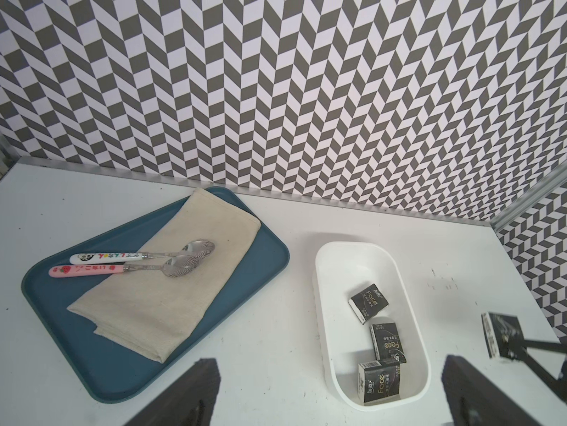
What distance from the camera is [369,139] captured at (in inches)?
18.66

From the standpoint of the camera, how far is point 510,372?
0.414 m

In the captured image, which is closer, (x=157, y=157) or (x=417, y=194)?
(x=157, y=157)

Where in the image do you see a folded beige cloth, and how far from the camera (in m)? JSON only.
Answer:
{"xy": [179, 294], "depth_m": 0.385}

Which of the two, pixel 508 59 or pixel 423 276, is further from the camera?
pixel 423 276

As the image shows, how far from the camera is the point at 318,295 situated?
0.381 m

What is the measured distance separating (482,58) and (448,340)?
0.484 meters

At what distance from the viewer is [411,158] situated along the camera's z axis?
1.682 ft

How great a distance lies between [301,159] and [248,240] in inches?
7.54

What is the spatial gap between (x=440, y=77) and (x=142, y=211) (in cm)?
57.9

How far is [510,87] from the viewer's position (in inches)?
15.70

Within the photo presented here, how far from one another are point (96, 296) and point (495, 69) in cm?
71.5

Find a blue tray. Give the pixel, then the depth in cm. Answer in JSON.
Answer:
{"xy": [69, 331], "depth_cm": 34.0}

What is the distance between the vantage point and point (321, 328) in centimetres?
35.8

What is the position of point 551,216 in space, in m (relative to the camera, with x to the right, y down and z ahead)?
(0.730, 0.007, 0.564)

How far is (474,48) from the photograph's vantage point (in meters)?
0.355

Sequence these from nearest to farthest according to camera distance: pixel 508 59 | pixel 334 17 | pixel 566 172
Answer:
pixel 334 17
pixel 508 59
pixel 566 172

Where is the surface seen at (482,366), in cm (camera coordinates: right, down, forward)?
(38.9, 28.1, 41.1)

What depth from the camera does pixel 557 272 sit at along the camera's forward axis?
0.536 m
